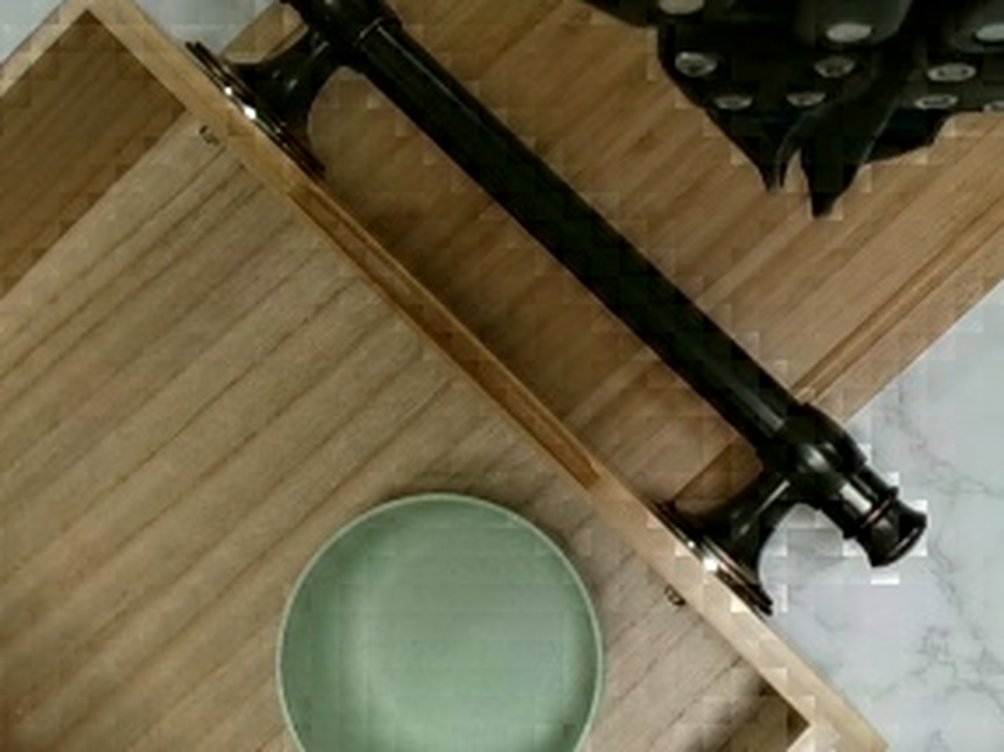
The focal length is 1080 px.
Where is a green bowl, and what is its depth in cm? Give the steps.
Position in the image: (439, 652)
Edge pixels: (281, 650), (599, 650)
Apparent size = 599 − 281 = 318 px
Actual size ≈ 11.2 cm
Depth = focal length × actual size ÷ apparent size = 1080 × 11.2 ÷ 318 = 38.0 cm
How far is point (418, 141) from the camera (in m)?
0.448
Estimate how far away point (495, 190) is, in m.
0.379
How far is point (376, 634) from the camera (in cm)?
41.3
